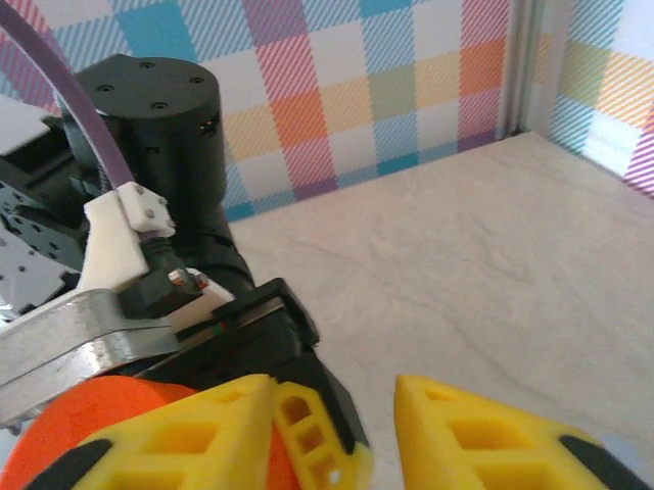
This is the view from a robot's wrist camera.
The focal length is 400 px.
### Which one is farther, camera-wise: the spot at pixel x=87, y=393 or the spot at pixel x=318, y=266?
spot at pixel x=318, y=266

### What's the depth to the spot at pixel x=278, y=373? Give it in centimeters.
14.8

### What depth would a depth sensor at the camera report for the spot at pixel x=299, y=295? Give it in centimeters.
54.7

